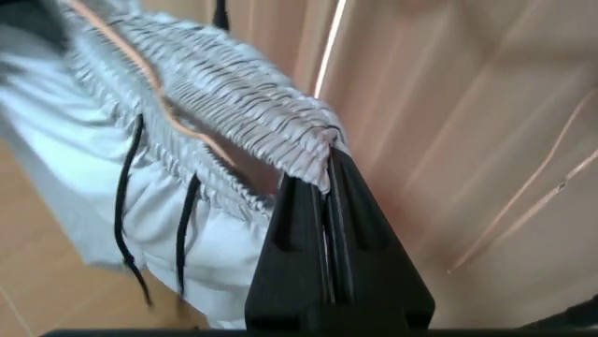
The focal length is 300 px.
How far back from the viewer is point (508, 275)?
2.190 feet

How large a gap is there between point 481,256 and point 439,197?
18.1 cm

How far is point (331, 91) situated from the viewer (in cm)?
62.0

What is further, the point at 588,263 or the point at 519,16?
the point at 588,263

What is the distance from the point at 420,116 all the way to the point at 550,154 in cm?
20.5

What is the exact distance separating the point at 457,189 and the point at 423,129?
0.493ft

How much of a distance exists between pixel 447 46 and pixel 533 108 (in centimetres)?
15.9

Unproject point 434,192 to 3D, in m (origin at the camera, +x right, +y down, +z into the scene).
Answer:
(0.294, 0.050, 0.642)

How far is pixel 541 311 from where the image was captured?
67.4 cm

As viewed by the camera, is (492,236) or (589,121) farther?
(492,236)

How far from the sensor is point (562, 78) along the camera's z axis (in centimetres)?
40.4

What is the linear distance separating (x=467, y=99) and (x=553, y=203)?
0.242 meters

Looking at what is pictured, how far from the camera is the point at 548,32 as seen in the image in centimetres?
38.4

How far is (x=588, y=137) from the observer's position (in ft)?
1.398

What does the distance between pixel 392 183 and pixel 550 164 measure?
0.289 m

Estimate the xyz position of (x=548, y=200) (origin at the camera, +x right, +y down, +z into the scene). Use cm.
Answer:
(43.7, 5.5, 51.6)

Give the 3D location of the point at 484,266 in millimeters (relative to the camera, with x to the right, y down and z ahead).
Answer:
(432, 225, 689)

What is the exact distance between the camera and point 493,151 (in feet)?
1.699

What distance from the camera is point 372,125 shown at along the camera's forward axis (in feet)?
2.036

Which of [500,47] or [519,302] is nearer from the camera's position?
[500,47]

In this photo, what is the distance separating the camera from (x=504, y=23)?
397 millimetres
